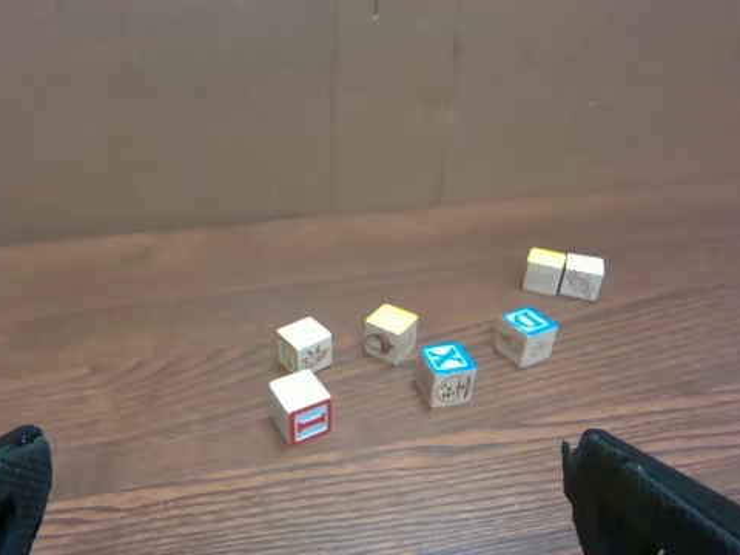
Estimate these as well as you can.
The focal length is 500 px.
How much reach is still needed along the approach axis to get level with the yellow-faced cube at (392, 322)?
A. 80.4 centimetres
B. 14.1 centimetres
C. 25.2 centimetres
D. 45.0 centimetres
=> C. 25.2 centimetres
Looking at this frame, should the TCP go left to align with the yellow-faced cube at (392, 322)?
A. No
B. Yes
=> A. No
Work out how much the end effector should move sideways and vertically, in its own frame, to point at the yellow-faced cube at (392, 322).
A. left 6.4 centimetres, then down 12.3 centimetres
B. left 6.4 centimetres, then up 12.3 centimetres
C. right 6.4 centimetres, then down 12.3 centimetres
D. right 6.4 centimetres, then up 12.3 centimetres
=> C. right 6.4 centimetres, then down 12.3 centimetres
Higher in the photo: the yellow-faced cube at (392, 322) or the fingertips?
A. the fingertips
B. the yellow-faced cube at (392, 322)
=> B. the yellow-faced cube at (392, 322)
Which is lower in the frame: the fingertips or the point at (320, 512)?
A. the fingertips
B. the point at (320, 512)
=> B. the point at (320, 512)
